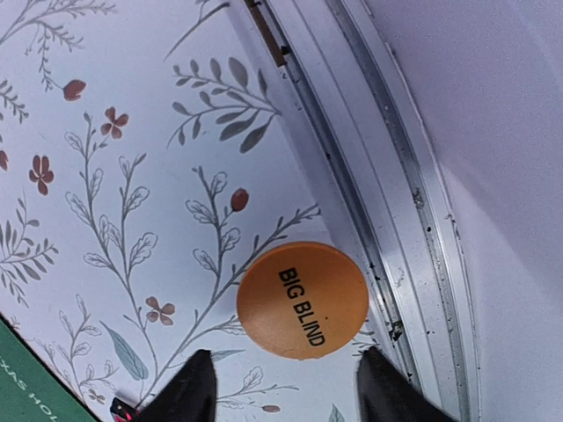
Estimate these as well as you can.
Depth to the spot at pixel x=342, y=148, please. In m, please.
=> The spot at pixel x=342, y=148 sits about 0.139 m away.
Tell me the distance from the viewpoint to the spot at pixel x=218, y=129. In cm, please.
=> Maybe 9.5 cm.
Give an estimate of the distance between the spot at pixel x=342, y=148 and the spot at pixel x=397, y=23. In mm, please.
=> roughly 70 mm
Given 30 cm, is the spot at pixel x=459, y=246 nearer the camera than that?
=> yep
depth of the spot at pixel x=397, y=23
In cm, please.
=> Approximately 12.0 cm.
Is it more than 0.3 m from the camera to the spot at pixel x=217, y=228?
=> nope
